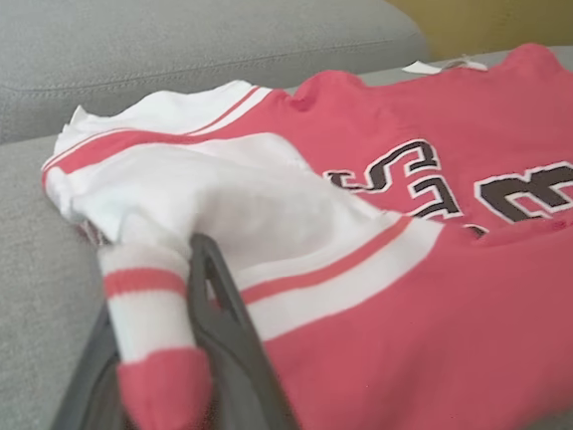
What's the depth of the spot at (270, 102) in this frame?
31.5 cm
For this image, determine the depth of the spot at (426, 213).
23.4 cm
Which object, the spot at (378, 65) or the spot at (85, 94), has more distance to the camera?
the spot at (378, 65)
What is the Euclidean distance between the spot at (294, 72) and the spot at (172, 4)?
15.5 cm
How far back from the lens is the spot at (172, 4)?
52.1 cm
